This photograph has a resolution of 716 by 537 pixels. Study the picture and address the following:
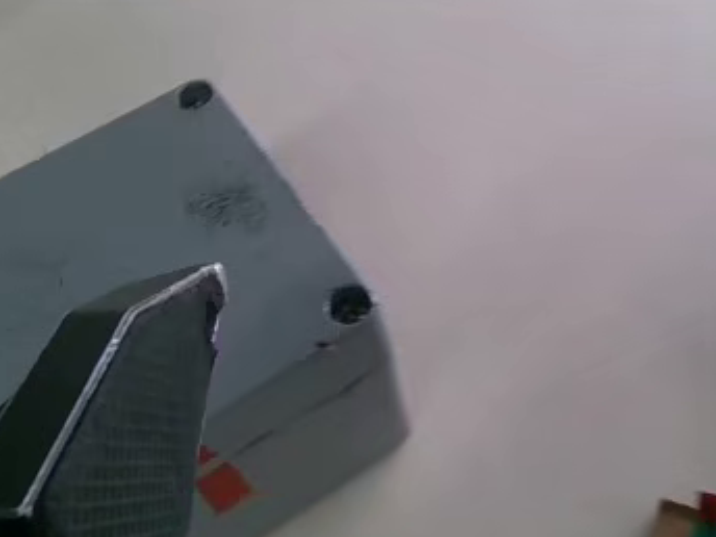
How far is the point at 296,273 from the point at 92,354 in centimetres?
6.6

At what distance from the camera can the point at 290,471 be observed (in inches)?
6.04

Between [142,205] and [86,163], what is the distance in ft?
0.06

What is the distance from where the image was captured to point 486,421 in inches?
6.80

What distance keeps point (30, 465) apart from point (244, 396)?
2.61 inches

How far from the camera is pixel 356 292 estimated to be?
13.6 cm

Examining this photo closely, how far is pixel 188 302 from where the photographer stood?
0.308 feet

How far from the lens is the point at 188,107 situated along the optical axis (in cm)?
16.6

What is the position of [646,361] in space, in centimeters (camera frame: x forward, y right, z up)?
(17.3, 6.3, -2.0)

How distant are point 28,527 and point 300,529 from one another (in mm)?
112

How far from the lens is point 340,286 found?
135 millimetres

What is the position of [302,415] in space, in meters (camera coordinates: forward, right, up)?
(0.142, -0.009, -0.025)

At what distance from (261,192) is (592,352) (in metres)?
0.08

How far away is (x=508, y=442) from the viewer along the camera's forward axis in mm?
169

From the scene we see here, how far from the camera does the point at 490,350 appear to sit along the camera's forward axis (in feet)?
0.60

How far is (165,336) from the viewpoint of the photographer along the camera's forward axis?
0.09 m

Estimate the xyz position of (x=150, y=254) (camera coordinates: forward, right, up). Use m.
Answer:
(0.144, -0.035, 0.002)
